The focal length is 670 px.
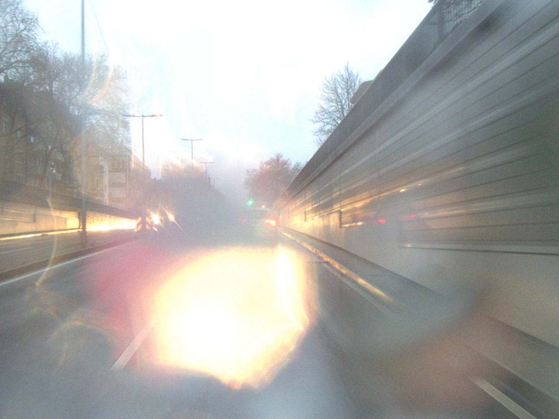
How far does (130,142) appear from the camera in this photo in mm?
36042

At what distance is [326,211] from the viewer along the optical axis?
25.4 m

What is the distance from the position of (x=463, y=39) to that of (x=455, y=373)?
4.36 m

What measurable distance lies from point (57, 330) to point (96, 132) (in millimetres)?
64439

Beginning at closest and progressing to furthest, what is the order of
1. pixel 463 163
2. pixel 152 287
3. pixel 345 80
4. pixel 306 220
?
pixel 463 163 → pixel 306 220 → pixel 152 287 → pixel 345 80

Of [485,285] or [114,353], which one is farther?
[485,285]

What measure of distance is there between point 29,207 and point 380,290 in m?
35.4

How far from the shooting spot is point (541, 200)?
696cm

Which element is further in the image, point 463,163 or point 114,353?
point 463,163

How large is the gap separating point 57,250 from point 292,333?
12.8 m

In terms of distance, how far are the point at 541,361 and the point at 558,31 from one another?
2.93 m

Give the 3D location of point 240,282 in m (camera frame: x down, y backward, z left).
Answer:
(2.52, -24.23, 1.40)

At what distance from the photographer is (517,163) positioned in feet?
24.6

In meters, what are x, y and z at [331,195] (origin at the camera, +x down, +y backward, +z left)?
(-0.47, -24.10, -1.84)

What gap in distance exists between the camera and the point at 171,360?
6.58m

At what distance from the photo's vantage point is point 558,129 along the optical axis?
21.6 feet

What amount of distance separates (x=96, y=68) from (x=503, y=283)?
224 ft

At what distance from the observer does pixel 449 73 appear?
32.5ft

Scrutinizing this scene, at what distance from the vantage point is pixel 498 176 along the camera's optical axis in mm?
8004

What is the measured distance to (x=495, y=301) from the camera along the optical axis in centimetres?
809

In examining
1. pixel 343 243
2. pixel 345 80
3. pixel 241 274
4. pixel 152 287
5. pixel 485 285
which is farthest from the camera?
pixel 345 80

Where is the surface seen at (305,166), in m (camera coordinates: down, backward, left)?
(-2.16, -35.53, -1.38)

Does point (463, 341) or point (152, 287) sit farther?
point (152, 287)
